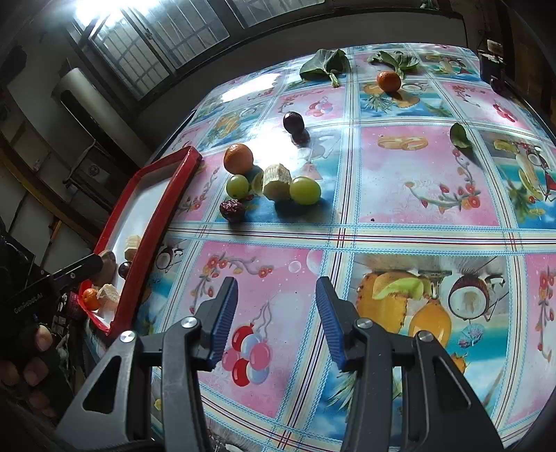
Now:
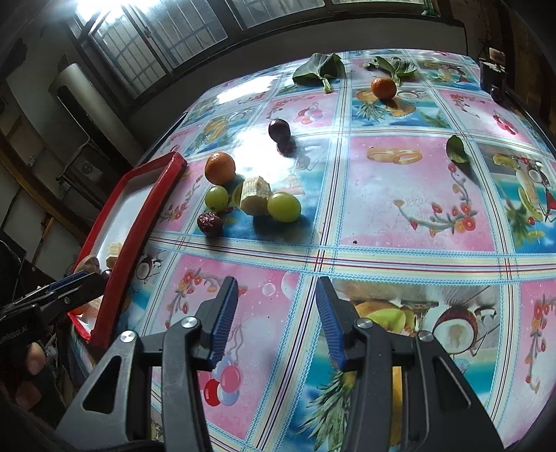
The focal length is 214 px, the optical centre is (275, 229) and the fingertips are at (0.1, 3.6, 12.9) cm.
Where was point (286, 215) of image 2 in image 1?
[307, 198]
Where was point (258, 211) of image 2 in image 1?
[280, 195]
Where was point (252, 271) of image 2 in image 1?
[277, 251]
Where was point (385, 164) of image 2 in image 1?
[395, 150]
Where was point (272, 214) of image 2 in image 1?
[294, 197]
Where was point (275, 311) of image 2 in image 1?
[302, 286]
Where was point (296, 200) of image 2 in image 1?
[316, 184]
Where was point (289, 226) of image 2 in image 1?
[309, 209]
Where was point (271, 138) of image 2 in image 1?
[286, 130]
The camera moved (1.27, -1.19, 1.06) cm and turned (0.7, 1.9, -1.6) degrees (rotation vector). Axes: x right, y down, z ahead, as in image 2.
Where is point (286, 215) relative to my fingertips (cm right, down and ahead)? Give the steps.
In image 1: (307, 198)
Lens distortion: small
Without the rotation = (307, 198) rotated by (-0.7, -1.9, 1.6) degrees = (301, 202)
Parallax in x = 301 - 286 = 15 px
Pixels from centre = 301 - 275 = 26 px
Depth = (focal length * move right - pixels from centre * move ahead) / parallax = (214 * 1.27 - 26 * 1.06) / 15 = (271.78 - 27.56) / 15 = 244.22 / 15 = 16.3 cm
Right of the camera = (x - centre x) * depth / focal length = (286 - 275) * 16.3 / 214 = 0.8 cm
Down from the camera = (y - centre y) * depth / focal length = (215 - 229) * 16.3 / 214 = -1.1 cm
From the fingertips = (right, down, depth) - fingertips = (0.8, -1.1, 16.3) - (0.1, 3.6, 12.9) = (0.7, -4.7, 3.4) cm
Between the fingers? no
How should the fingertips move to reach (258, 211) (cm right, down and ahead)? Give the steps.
In image 1: (280, 195)
Lens distortion: small
Without the rotation = (280, 195) rotated by (-0.7, -1.9, 1.6) degrees = (274, 198)
Parallax in x = 274 - 258 = 16 px
Pixels from centre = 274 - 275 = -1 px
Depth = (focal length * move right - pixels from centre * move ahead) / parallax = (214 * 1.27 - (-1) * 1.06) / 16 = (271.78 - (-1.06)) / 16 = 272.84 / 16 = 17.1 cm
Right of the camera = (x - centre x) * depth / focal length = (258 - 275) * 17.1 / 214 = -1.4 cm
Down from the camera = (y - centre y) * depth / focal length = (211 - 229) * 17.1 / 214 = -1.4 cm
From the fingertips = (right, down, depth) - fingertips = (-1.4, -1.4, 17.1) - (0.1, 3.6, 12.9) = (-1.5, -5.0, 4.2) cm
Between the fingers? no
